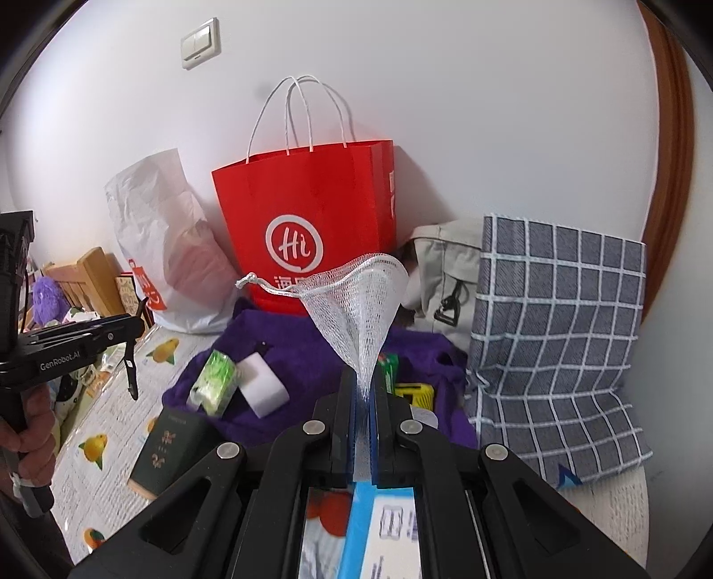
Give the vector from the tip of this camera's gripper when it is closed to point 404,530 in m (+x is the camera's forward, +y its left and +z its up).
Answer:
(0.026, -0.032, -0.139)

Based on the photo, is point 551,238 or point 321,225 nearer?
point 551,238

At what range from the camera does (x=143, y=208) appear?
285 mm

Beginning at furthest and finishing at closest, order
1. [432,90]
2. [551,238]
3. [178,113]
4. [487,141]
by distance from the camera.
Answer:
[178,113]
[487,141]
[432,90]
[551,238]

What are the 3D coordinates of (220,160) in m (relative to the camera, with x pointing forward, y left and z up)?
(0.398, 0.255, 0.257)

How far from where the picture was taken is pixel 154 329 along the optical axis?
1.537 feet

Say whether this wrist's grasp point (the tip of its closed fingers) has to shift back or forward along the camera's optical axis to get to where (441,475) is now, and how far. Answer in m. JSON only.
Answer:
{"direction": "back", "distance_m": 0.077}

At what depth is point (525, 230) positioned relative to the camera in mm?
242

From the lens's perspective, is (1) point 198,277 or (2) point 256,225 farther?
(1) point 198,277

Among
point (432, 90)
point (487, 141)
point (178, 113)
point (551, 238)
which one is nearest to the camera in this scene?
point (551, 238)

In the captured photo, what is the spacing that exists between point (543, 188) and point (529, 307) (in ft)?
0.702

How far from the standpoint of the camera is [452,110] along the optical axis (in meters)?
0.292

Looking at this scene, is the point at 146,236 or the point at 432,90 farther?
the point at 146,236

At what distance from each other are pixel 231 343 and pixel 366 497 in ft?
1.012

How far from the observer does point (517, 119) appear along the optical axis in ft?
0.894

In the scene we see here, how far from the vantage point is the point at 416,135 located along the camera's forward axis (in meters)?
0.327

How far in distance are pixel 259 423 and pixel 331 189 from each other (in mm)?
293

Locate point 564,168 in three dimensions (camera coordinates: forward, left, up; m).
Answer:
(0.290, -0.302, 0.201)

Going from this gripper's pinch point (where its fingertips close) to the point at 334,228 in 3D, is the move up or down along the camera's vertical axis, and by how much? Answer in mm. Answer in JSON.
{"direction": "up", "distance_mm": 126}

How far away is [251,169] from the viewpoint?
11.64 inches

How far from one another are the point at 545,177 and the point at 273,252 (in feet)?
1.365

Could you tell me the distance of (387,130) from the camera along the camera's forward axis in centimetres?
33.1

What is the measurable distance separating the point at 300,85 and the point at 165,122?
31.3 cm

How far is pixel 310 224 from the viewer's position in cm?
32.4

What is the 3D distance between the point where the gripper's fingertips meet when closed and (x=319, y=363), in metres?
0.260

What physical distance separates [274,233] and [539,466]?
16.64 inches

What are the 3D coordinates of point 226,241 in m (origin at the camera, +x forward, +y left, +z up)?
(0.485, 0.267, 0.121)
